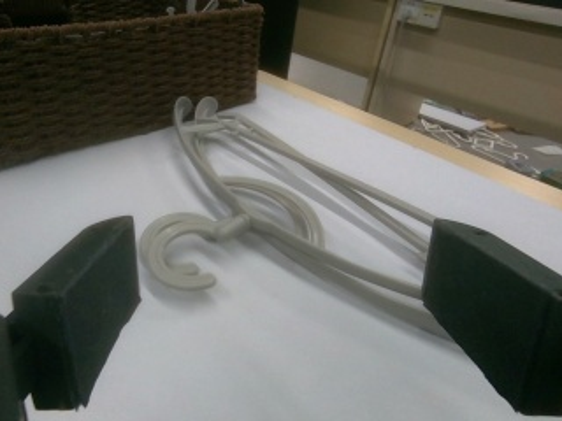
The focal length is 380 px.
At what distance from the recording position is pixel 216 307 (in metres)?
0.251

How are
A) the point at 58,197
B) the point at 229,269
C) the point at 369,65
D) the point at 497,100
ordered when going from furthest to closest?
the point at 369,65 → the point at 497,100 → the point at 58,197 → the point at 229,269

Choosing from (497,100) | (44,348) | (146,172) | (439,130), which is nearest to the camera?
(44,348)

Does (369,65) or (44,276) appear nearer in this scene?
(44,276)

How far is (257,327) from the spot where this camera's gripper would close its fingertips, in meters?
0.148

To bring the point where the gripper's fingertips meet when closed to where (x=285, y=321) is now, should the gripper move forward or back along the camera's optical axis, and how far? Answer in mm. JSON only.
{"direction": "forward", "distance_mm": 137}

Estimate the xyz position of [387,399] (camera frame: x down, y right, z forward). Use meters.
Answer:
(0.105, 0.058, 0.217)

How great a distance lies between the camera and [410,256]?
1.042ft

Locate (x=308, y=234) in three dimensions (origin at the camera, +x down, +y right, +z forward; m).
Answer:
(0.019, 0.021, 0.314)

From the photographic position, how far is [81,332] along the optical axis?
6.7cm

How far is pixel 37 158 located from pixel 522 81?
165.8cm

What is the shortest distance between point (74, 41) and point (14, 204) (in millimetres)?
160

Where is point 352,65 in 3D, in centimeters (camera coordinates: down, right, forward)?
(-70.5, 34.0, 189.3)

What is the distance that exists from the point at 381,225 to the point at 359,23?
5.561ft

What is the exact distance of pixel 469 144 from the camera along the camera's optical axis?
2250mm

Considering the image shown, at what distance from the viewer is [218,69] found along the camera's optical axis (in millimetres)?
476

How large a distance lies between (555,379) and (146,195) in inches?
12.61

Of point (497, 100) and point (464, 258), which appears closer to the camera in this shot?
point (464, 258)

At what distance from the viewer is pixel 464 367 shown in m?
0.240

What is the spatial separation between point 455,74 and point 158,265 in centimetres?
169.9

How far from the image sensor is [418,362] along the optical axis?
0.785 ft

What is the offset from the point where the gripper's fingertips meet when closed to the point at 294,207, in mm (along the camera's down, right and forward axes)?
(-9, 12, 225)

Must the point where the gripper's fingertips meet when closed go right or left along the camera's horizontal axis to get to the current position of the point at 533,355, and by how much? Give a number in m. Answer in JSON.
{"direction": "right", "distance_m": 0.046}

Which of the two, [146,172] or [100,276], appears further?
[146,172]

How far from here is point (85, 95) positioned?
1.199 ft

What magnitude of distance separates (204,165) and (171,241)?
3.65 inches

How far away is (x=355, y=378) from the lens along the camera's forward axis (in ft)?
0.736
